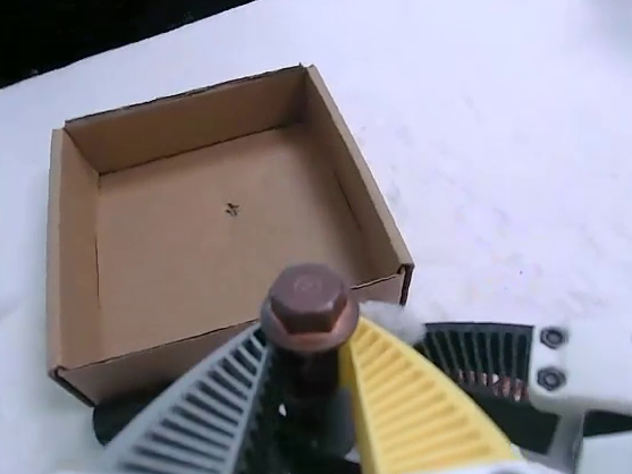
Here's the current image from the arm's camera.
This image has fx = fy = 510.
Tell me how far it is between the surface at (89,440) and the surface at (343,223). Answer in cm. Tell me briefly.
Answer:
About 15.8 cm, straight-line.
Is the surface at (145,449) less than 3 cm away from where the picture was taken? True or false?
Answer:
false
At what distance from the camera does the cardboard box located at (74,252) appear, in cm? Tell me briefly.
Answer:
Somewhere near 25.0 cm.
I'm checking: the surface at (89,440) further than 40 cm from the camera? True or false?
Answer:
false
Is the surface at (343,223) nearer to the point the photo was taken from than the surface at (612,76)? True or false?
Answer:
true
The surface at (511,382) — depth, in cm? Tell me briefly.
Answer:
About 12.5 cm from the camera.
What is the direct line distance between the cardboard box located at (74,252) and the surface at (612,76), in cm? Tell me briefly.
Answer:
About 33.7 cm, straight-line.
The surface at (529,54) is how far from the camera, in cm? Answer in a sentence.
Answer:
It's about 34.8 cm away.
